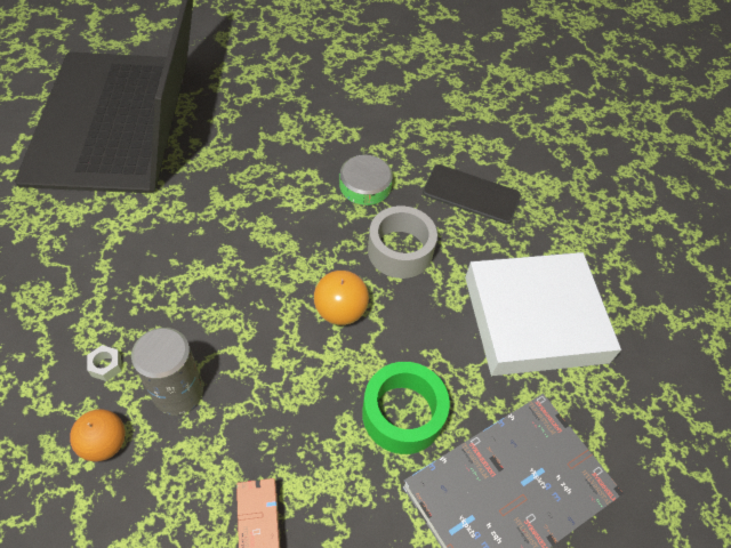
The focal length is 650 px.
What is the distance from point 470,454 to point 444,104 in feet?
2.173

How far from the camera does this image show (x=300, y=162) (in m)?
1.103

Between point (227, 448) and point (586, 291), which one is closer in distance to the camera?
point (227, 448)

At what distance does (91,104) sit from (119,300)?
1.329ft

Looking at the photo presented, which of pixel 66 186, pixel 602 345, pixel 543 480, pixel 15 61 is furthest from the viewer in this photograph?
pixel 15 61

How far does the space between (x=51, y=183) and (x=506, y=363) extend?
0.750 m

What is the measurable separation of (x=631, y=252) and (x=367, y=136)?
0.480m

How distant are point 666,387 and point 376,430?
1.376ft

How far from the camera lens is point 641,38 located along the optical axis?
53.04 inches

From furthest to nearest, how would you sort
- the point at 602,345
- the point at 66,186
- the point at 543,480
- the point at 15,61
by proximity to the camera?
1. the point at 15,61
2. the point at 66,186
3. the point at 602,345
4. the point at 543,480

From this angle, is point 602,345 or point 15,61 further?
point 15,61

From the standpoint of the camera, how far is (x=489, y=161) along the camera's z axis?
3.708 feet

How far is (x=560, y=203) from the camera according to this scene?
1.086 metres

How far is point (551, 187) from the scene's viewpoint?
3.624ft

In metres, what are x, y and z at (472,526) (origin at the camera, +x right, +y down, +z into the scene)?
(0.126, 0.298, 0.770)

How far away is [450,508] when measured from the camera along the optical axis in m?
0.780

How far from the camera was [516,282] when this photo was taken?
0.941 m

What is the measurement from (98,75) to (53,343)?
1.748 ft

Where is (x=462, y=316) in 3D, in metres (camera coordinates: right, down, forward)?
(0.141, 0.063, 0.955)

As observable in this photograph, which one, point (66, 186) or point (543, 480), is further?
point (66, 186)

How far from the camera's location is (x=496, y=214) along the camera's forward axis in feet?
3.463

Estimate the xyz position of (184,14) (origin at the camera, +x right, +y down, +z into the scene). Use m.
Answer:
(-0.276, -0.396, 0.996)

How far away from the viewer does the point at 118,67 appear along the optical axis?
1188 millimetres
